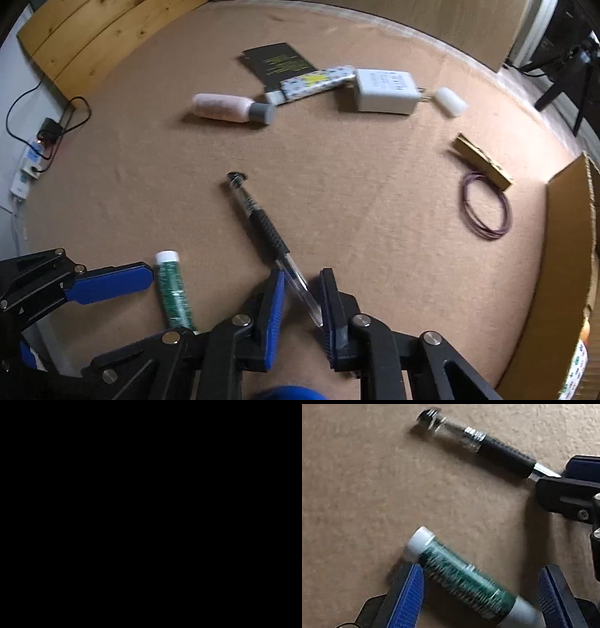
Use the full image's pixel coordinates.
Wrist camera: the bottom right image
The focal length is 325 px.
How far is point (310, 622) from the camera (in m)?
0.116
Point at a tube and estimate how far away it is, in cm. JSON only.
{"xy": [474, 583], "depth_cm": 12.8}
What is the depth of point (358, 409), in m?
0.160
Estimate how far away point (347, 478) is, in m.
0.145
